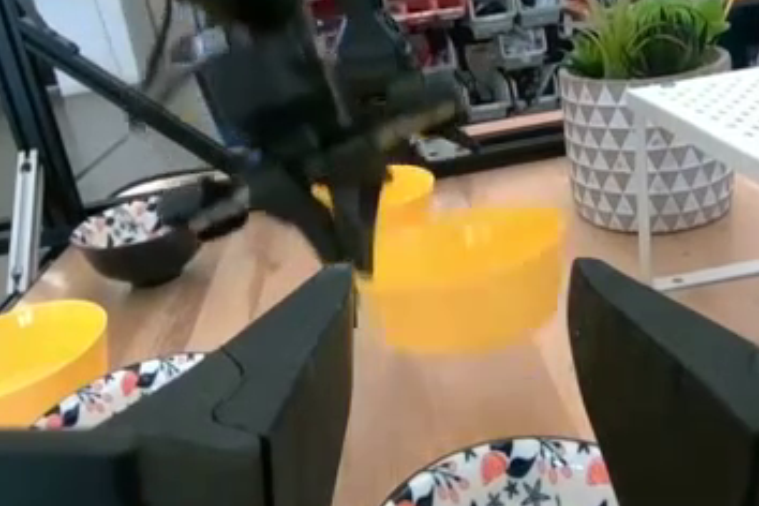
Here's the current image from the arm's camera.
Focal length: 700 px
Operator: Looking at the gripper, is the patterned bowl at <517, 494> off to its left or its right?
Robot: Right, that's it.
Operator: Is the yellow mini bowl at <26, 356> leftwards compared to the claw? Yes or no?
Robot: Yes.
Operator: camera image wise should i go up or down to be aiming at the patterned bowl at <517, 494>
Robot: Down, toward the patterned bowl at <517, 494>.
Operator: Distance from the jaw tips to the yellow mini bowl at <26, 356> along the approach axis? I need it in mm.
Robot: I'd say 294 millimetres.
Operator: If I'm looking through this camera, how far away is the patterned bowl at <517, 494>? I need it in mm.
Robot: Looks like 267 millimetres.
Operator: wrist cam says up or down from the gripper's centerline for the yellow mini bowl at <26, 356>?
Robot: It's down.
